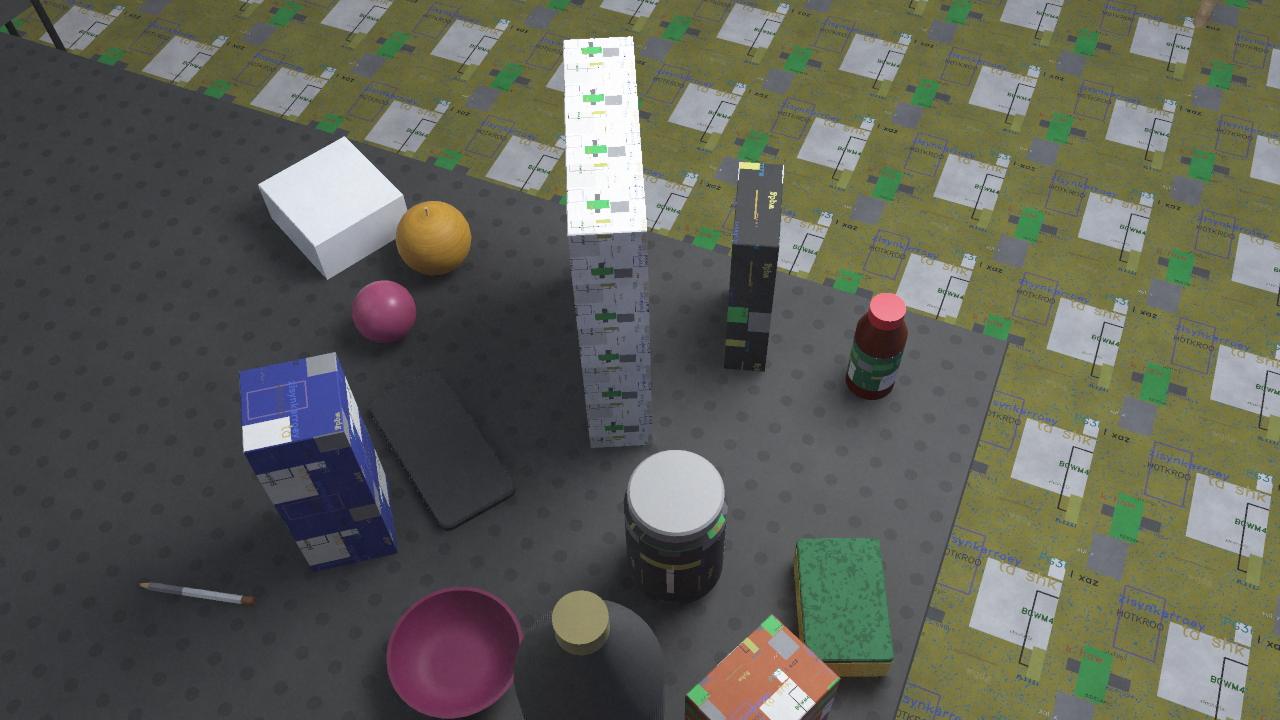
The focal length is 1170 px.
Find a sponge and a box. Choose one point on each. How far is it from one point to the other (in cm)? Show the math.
Sponge: at (843, 604), depth ≈ 91.1 cm
Box: at (334, 206), depth ≈ 114.0 cm
Offset in the image plane ≈ 56.7 cm
Depth offset = 114.0 - 91.1 = 22.9 cm
Straight-line distance = √(offset in the image plane² + depth offset²) = √(56.7² + 22.9²) = 61.1 cm
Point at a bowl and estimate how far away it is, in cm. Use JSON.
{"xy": [454, 652], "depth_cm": 93.0}
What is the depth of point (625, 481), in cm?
101.9
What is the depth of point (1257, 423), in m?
1.872
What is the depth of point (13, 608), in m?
0.963
